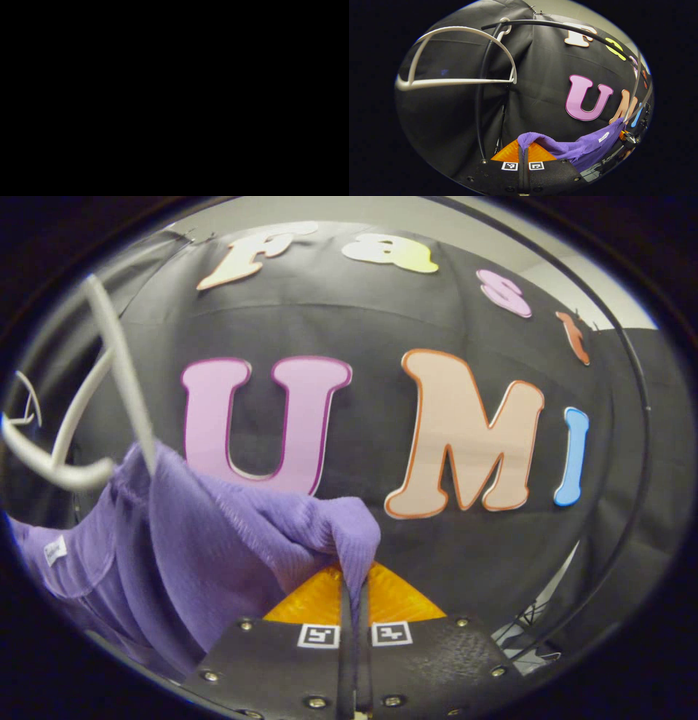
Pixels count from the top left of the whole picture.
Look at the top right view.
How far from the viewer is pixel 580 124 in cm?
44.9

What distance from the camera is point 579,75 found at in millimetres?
420

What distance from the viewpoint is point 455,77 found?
7.47 inches

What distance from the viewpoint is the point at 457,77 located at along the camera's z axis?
0.634 ft

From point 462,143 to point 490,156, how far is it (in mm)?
327

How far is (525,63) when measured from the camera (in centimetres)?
48.6

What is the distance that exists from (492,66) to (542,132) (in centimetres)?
51.8

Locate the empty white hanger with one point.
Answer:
[458, 54]

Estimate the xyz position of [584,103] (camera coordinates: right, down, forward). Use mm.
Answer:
(374, 28, 435)

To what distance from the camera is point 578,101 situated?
44.7cm

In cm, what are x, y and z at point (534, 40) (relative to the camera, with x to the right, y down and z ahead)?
(7.6, -45.1, 45.1)

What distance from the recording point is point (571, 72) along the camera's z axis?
17.10 inches

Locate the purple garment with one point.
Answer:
(584, 148)

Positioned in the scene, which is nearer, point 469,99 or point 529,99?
point 469,99

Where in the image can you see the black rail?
(556, 26)

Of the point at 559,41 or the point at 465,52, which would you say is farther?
the point at 559,41

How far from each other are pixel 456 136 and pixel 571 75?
692 millimetres

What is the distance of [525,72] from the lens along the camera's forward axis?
1.637 ft

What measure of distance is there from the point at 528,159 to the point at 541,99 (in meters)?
0.449

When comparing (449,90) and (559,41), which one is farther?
(559,41)
